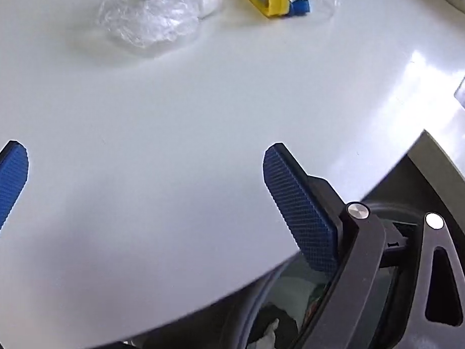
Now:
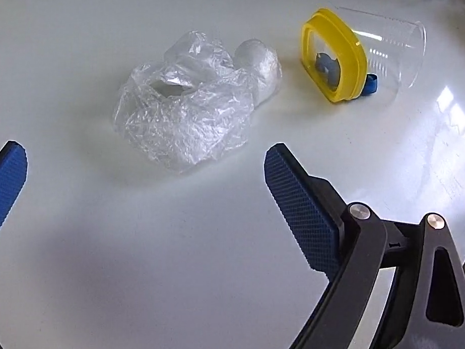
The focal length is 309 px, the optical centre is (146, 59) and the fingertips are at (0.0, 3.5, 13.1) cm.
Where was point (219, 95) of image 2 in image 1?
[171, 1]
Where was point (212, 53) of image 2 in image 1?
out of view
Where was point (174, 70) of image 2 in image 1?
out of view
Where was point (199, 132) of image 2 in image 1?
[157, 22]
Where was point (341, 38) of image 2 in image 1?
out of view
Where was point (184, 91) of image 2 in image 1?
out of view
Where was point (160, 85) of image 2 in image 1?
out of view
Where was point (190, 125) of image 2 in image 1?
[150, 18]
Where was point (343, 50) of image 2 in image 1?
out of view
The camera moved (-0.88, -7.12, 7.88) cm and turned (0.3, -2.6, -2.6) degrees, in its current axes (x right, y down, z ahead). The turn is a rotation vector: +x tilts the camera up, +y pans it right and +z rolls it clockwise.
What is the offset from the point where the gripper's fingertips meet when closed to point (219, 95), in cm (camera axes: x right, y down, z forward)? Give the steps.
In image 1: (171, 1)
Lens distortion: small
With the camera's turn undone = (171, 1) rotated by (-0.3, 2.6, 2.6) degrees = (188, 4)
Shift in y = 4 - 95 = -91 px
Pixels from centre = 4 - 59 = -55 px
Depth = (focal length × move down - pixels from centre × move ahead) / shift = (309 × (-7.12) - (-55) × 7.88) / (-91) = (-2200.08 - (-433.4)) / (-91) = -1766.68 / (-91) = 19.4 cm
Right of the camera = (x - centre x) × depth / focal length = (219 - 146) × 19.4 / 309 = 4.6 cm
Down from the camera = (y - centre y) × depth / focal length = (95 - 59) × 19.4 / 309 = 2.3 cm
Offset = (right, down, depth) - fingertips = (4.6, 2.3, 19.4) - (0.0, 3.5, 13.1) = (4.6, -1.2, 6.3) cm
Between the fingers? no
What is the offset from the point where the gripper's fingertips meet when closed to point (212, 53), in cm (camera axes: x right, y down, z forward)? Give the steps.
In image 1: out of view, so can't triangulate
Estimated depth ≈ 20.8 cm
Right of the camera = (x - centre x) × depth / focal length = (212 - 146) × 20.8 / 309 = 4.4 cm
Down from the camera = (y - centre y) × depth / focal length = (53 - 59) × 20.8 / 309 = -0.4 cm
Offset = (right, down, depth) - fingertips = (4.4, -0.4, 20.8) - (0.0, 3.5, 13.1) = (4.4, -3.9, 7.7) cm
Between the fingers? no
